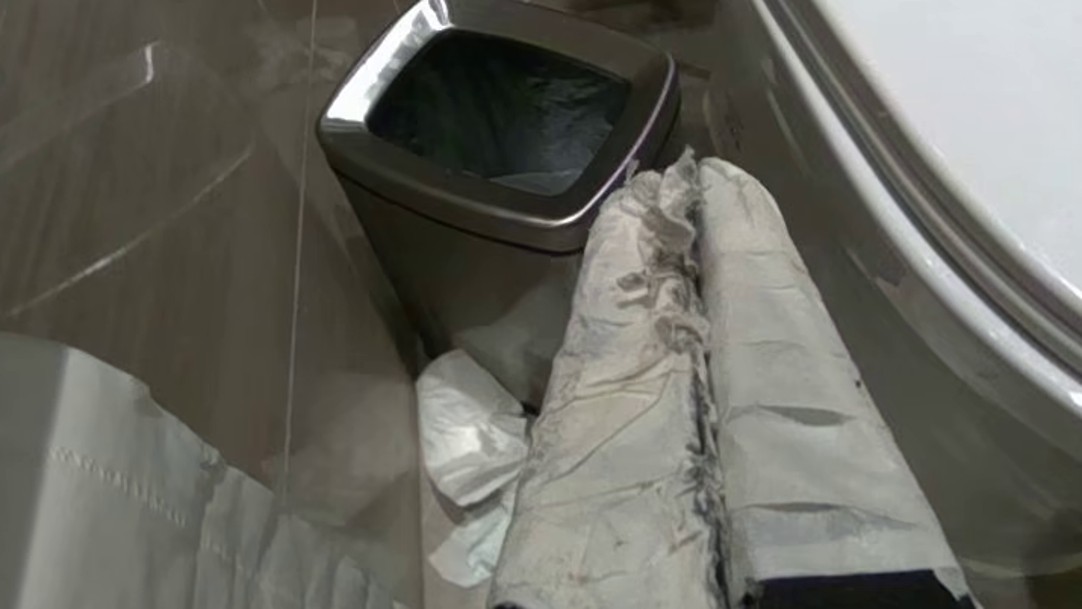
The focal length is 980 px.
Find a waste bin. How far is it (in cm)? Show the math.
Pixel: (503, 106)
Edges: (406, 308), (554, 11)
Apparent span = sqrt((554 - 406)**2 + (308 - 11)**2) = 332 px
Actual span ~ 27.4 cm
Distance = focal length * actual span / apparent span = 980 * 27.4 / 332 = 80.9 cm
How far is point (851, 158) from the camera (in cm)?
46.6
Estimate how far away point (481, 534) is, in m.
0.80
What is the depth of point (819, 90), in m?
0.49
